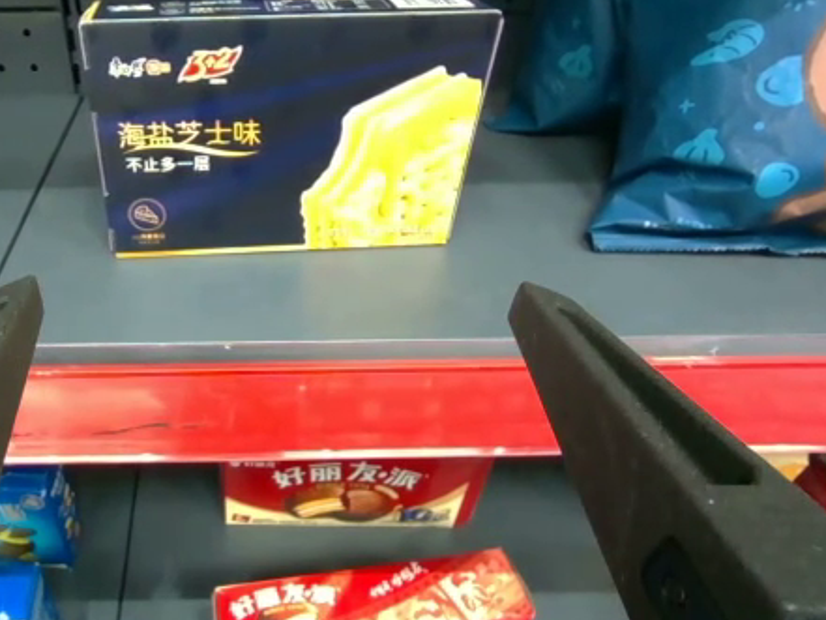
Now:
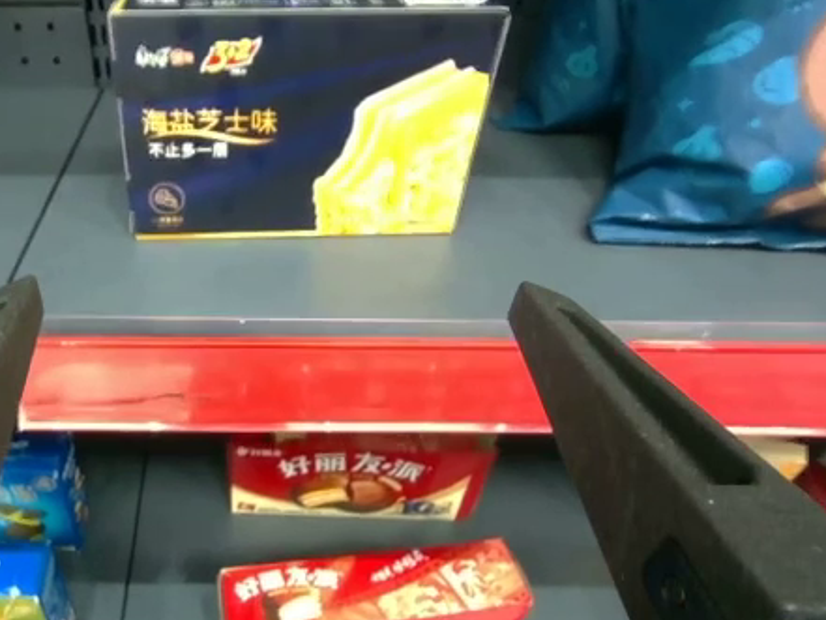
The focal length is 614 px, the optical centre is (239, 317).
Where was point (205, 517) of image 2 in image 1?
[198, 529]
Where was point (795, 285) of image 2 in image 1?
[803, 293]
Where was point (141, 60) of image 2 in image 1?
[115, 71]
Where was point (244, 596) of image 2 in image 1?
[239, 615]
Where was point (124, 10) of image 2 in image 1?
[96, 20]
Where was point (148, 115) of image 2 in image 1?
[125, 128]
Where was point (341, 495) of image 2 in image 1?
[337, 504]
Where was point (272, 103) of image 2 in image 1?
[255, 114]
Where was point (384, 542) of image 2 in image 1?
[382, 554]
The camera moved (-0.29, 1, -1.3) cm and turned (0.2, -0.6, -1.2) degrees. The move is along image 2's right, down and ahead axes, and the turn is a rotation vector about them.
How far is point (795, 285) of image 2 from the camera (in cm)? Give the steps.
Same point in image 1: (803, 293)
Lens distortion: small
Corrected for the turn = (803, 293) rotated by (-0.2, 0.6, 1.2) degrees = (815, 307)
Disparity in y = 307 − 285 = 22 px
Pixels from centre = 307 − 317 = -10 px
Depth = (focal length × move down − pixels from centre × move ahead) / disparity = (614 × 1 − (-10) × (-1.3)) / 22 = (614 − 13) / 22 = 601 / 22 = 27.3 cm
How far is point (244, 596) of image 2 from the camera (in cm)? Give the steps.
Same point in image 1: (239, 615)
Lens distortion: small
Corrected for the turn = (239, 615) rotated by (-0.2, 0.6, 1.2) degrees = (239, 618)
Disparity in y = 618 − 596 = 22 px
Pixels from centre = 618 − 317 = 301 px
Depth = (focal length × move down − pixels from centre × move ahead) / disparity = (614 × 1 − 301 × (-1.3)) / 22 = (614 − (-391.3)) / 22 = 1005.3 / 22 = 45.7 cm
